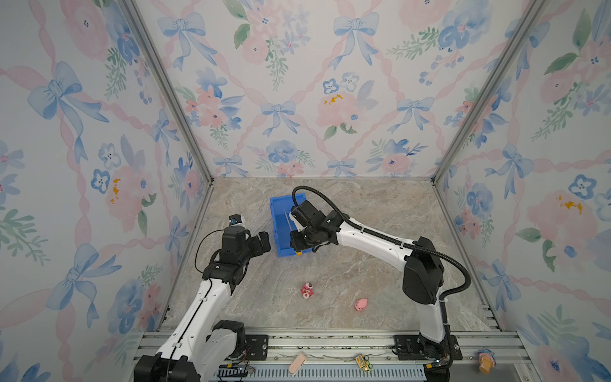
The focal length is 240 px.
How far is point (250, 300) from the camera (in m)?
0.85
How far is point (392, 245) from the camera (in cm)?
52.7
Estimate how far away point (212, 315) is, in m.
0.50
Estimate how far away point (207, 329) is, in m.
0.48
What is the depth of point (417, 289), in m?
0.51
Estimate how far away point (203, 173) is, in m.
1.20
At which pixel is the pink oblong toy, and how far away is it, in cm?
(300, 360), 71.1 cm
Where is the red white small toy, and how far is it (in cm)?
(307, 290), 82.9 cm
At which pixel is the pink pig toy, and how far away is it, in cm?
(361, 304), 82.3 cm
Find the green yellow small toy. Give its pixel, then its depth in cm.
(361, 359), 71.2 cm
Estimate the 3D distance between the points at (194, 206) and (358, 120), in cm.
85.4
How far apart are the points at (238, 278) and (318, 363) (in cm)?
38.9
